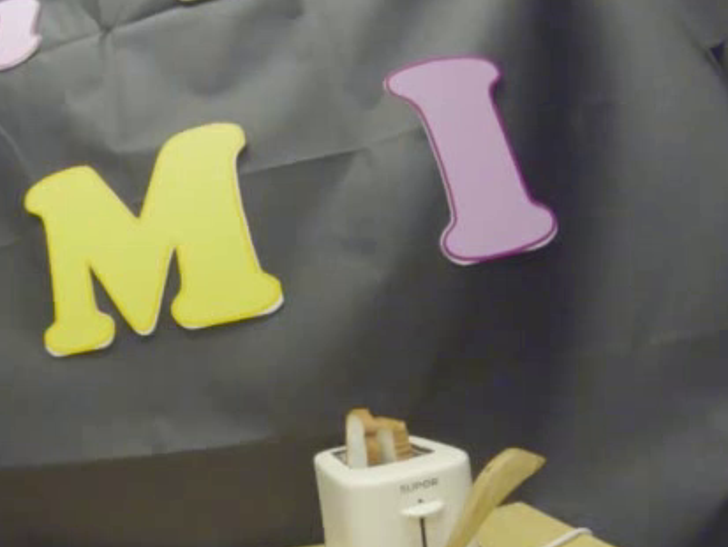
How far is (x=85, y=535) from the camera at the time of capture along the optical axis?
67.5 centimetres

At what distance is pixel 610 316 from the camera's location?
71.7 centimetres

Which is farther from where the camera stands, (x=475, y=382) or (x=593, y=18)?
(x=593, y=18)

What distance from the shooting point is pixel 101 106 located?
2.728ft

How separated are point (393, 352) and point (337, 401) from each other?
0.320 ft

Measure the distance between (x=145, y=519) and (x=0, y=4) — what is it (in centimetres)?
118.6

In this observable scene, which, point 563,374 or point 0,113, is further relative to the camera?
point 0,113

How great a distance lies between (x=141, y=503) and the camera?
682mm

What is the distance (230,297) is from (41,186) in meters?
0.383

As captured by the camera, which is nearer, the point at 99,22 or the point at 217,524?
the point at 217,524

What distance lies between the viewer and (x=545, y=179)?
745 millimetres

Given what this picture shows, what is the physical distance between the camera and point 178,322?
72.8 centimetres

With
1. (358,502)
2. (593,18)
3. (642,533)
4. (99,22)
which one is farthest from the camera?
(99,22)

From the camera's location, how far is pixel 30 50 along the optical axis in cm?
89.5

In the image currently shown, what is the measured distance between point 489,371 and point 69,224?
62.8 cm

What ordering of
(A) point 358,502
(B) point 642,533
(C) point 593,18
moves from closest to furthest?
(A) point 358,502
(B) point 642,533
(C) point 593,18

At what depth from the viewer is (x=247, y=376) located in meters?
0.708

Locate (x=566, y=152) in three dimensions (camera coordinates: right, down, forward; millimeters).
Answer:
(288, -192, 758)

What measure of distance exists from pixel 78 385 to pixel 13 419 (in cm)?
12.7

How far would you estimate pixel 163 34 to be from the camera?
868mm

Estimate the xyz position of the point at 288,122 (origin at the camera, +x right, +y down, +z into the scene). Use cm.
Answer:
(-9.3, -24.0, 79.0)

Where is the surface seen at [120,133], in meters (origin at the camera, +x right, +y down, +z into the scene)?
(-0.349, -0.255, 0.810)

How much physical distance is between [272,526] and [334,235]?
0.434 metres
